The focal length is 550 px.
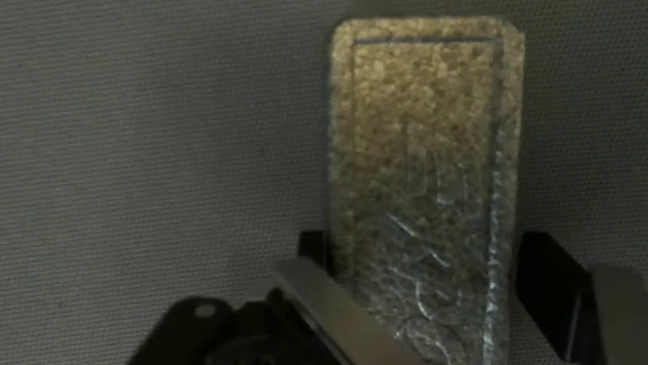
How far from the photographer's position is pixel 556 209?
166 mm

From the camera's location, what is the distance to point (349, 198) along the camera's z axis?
0.142 meters

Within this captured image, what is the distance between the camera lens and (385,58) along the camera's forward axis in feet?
0.447

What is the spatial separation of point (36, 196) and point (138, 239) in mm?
33

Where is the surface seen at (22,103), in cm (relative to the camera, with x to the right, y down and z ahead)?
(-9.0, -2.3, 16.3)

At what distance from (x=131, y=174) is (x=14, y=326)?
0.215 ft

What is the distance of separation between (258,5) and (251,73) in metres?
0.019

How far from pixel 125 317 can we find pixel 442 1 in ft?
0.451

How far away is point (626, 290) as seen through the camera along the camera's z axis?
0.410 feet

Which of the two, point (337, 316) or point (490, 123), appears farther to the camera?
point (490, 123)

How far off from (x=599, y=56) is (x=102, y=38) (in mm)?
144

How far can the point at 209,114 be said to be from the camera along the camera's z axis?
0.162m

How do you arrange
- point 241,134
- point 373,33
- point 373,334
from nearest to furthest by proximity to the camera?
1. point 373,334
2. point 373,33
3. point 241,134

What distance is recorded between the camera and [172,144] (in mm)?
164

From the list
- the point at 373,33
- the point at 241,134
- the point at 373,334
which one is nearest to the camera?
the point at 373,334

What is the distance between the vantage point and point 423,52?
0.135 meters

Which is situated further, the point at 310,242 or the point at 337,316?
the point at 310,242

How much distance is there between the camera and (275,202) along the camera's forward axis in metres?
0.167

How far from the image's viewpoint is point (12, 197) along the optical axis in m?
0.168

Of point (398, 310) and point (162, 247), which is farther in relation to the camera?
point (162, 247)

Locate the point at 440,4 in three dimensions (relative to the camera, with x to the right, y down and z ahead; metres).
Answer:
(0.033, -0.051, 0.155)

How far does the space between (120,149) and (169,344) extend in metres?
0.084

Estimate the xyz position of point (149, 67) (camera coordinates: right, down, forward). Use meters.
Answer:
(-0.051, -0.034, 0.160)
